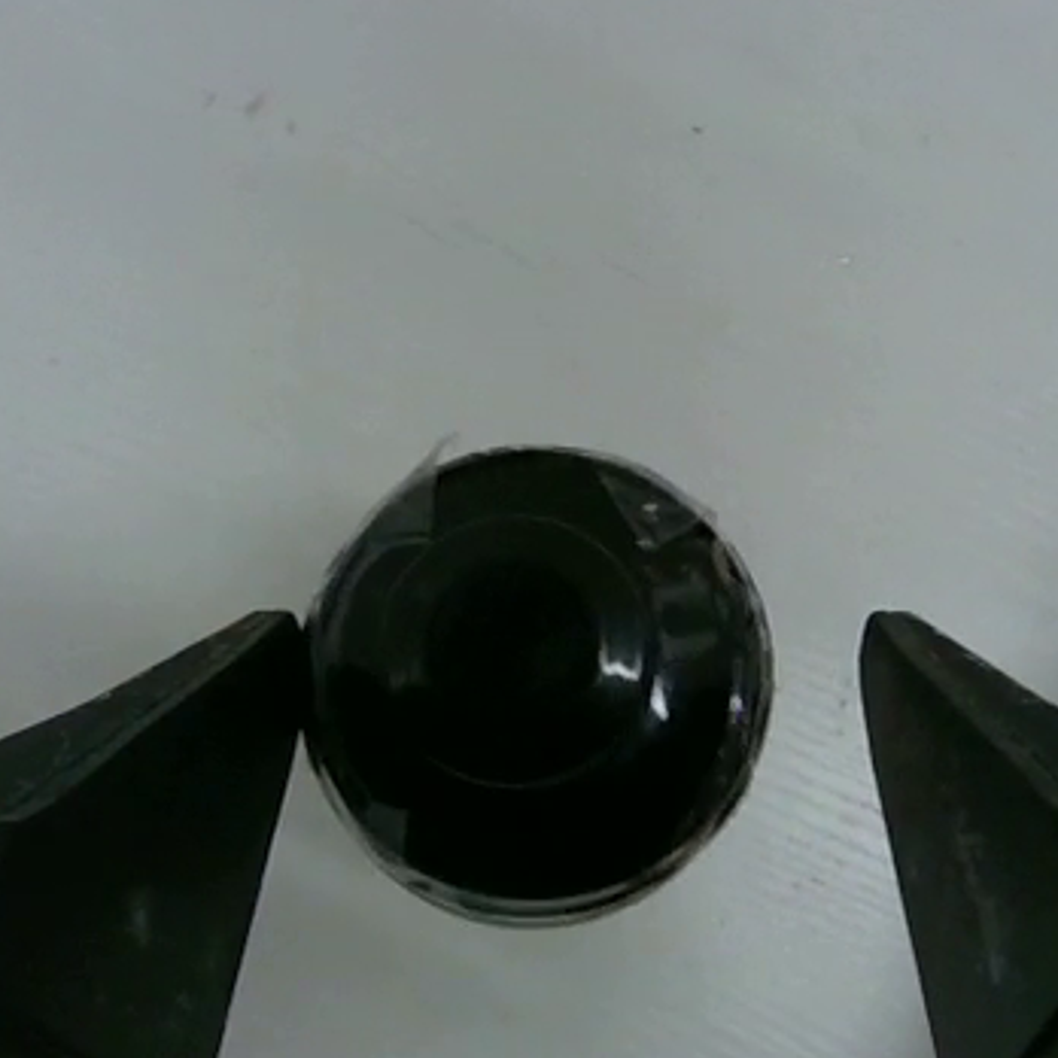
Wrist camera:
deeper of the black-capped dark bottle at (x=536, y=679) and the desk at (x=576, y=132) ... the desk
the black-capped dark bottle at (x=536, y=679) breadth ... 5.7 centimetres
